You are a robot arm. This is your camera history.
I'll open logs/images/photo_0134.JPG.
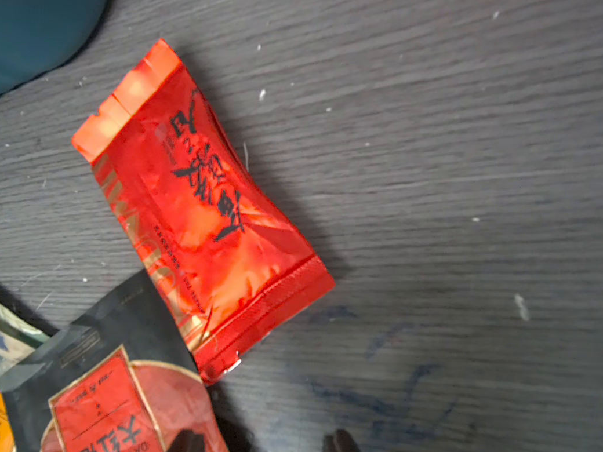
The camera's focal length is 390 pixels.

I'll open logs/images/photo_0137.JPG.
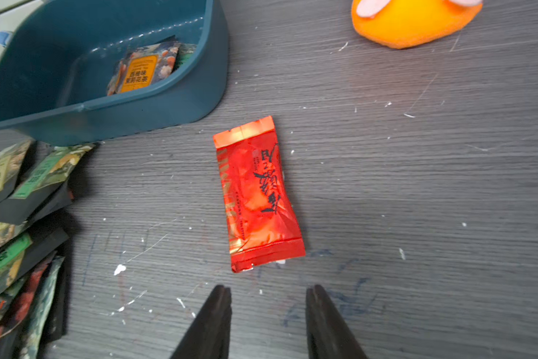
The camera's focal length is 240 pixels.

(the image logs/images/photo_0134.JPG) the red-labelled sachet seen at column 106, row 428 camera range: 13.1 centimeters.
